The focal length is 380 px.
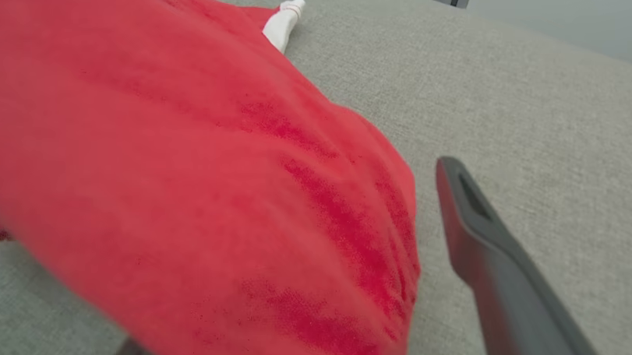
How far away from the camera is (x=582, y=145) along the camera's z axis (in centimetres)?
19.9

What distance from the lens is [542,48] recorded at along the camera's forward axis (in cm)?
29.0

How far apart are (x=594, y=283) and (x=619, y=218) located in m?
0.044

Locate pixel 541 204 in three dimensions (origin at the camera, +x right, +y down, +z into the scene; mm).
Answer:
(106, 13, 170)

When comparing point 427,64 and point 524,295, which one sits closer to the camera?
point 524,295

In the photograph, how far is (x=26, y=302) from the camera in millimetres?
147

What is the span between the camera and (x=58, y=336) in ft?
0.459

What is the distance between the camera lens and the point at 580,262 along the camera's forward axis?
0.498ft

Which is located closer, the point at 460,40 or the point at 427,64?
the point at 427,64

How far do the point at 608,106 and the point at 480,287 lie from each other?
0.237 metres

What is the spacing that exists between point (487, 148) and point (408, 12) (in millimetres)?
177

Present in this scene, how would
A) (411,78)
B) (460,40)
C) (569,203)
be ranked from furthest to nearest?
(460,40) > (411,78) > (569,203)

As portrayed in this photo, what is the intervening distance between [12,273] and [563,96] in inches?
11.79

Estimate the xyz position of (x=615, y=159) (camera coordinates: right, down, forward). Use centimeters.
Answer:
(16.6, -0.9, 19.2)

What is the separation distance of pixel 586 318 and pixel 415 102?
13.4 centimetres

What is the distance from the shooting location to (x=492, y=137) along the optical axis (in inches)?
7.88

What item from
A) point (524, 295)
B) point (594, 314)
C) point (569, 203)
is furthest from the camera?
point (569, 203)

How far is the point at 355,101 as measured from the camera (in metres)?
0.215

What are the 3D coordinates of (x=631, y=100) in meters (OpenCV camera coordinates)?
(0.223, -0.053, 0.239)

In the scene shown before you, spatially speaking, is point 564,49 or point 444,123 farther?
point 564,49

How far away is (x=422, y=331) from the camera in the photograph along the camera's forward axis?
0.136 metres

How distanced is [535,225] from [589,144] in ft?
0.263

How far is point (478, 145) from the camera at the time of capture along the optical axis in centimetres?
19.5
